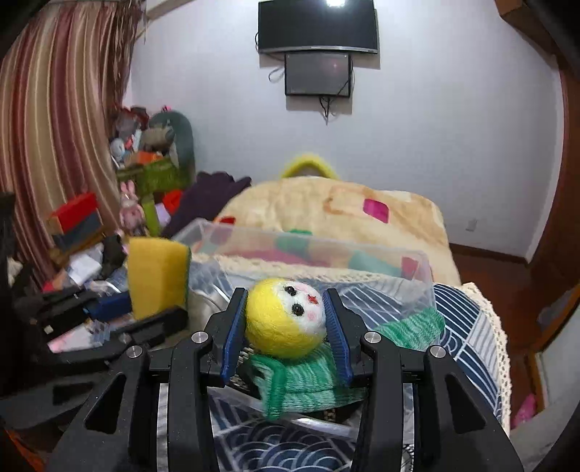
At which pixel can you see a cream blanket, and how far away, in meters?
(326, 207), 0.625 meters

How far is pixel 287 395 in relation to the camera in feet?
0.262

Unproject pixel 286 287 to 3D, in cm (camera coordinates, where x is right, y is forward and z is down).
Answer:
(0.1, 11.5, 2.4)

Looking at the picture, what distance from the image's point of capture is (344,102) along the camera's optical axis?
44.51 inches

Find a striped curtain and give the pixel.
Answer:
(54, 127)

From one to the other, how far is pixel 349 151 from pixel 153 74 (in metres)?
1.739

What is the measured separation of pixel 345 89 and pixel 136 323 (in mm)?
1370

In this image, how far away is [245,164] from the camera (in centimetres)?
153.4

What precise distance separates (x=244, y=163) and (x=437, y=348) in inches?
63.79

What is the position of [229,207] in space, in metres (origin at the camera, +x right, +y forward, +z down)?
(-0.167, 0.675, -0.102)

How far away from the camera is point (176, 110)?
55.42 inches

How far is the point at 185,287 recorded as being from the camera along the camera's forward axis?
0.436 feet

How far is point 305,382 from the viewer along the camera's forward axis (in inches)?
3.41

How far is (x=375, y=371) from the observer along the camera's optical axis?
0.061m

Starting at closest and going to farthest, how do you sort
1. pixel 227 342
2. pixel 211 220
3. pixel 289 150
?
pixel 227 342
pixel 211 220
pixel 289 150

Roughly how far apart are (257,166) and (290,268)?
1391 millimetres

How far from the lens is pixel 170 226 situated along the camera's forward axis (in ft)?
2.282

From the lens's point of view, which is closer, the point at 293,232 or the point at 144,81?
the point at 293,232

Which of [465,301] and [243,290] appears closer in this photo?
[243,290]

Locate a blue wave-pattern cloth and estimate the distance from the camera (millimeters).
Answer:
(467, 326), 152 millimeters
